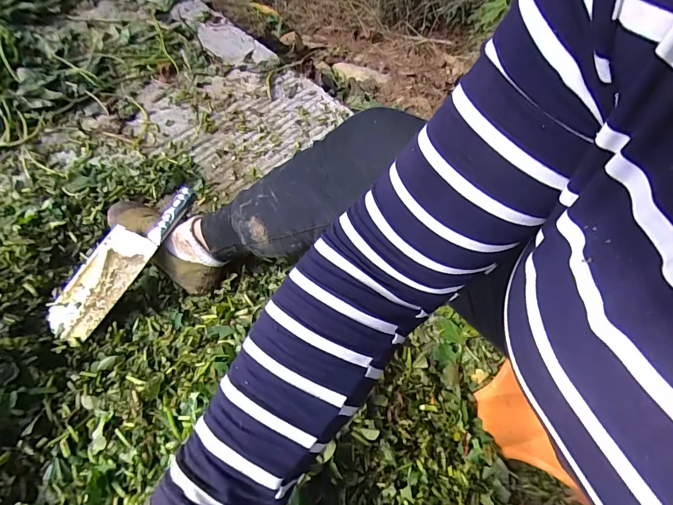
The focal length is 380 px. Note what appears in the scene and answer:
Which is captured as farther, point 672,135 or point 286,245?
point 286,245

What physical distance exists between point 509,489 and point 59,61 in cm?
126.9

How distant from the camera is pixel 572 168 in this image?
0.543ft

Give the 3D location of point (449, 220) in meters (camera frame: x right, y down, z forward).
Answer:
(0.064, -0.018, 0.212)

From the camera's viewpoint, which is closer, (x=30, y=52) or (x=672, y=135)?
(x=672, y=135)

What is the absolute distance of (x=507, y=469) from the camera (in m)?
0.570

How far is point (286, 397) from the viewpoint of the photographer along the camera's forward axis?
235 millimetres

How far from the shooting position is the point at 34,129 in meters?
0.822

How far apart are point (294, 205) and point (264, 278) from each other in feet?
0.756

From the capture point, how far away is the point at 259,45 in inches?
40.37

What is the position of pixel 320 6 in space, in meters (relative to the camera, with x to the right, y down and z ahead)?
(-0.063, -0.946, 1.450)

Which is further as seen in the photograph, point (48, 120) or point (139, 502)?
point (48, 120)

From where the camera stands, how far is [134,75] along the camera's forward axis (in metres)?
0.919

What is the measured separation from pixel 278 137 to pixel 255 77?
0.676 ft

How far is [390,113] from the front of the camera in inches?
17.66

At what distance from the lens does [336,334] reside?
0.242 m

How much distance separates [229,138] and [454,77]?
0.922 meters

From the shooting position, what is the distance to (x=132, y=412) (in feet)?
1.673

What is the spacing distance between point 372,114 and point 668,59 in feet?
1.112

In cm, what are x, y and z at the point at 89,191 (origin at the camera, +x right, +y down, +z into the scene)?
(-47.5, -11.8, 72.6)

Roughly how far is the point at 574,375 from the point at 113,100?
1.030 metres

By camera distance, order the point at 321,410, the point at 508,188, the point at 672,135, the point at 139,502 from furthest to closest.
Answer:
the point at 139,502 → the point at 321,410 → the point at 508,188 → the point at 672,135

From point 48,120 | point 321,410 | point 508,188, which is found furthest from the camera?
point 48,120
